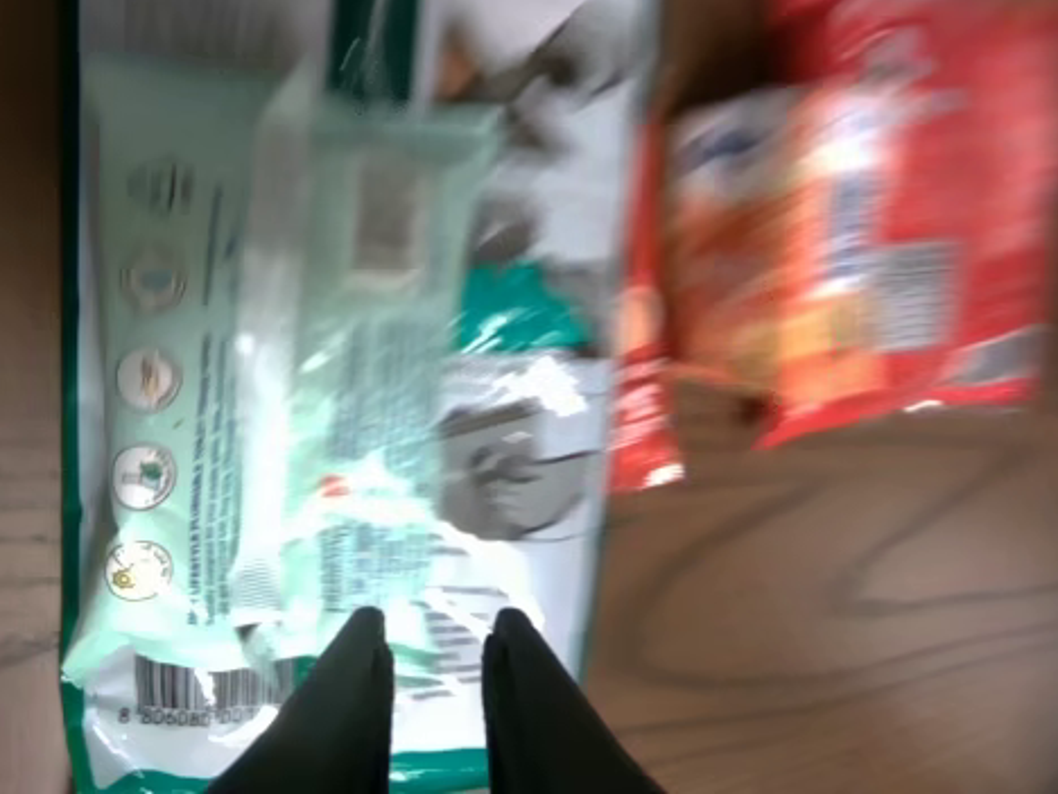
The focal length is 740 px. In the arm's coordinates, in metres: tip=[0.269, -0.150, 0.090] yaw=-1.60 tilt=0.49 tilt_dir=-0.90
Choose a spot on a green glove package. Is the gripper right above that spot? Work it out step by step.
Green glove package: pixel (337, 430)
Spot straight below the gripper: (311, 505)
Offset right in the picture ≈ 0.007 m
Offset up in the picture ≈ 0.016 m
Picture right, in the arm's axes = (cos(yaw), sin(yaw)) = (cos(-1.60), sin(-1.60)) = (-0.029, -1.000)
Picture up, in the arm's axes = (-sin(yaw), cos(yaw)) = (1.000, -0.029)
Move = offset right · picture right + offset up · picture up = 0.007 · (-0.029, -1.000) + 0.016 · (1.000, -0.029) = (0.016, -0.007) m
Goal = tip + move = (0.269, -0.150) + (0.016, -0.007) = (0.285, -0.157) m
Distance to move = √(0.016² + (-0.007)²) = 0.017 m
Lined up (within 0.02 m)? 0.017 < 0.02, so yes
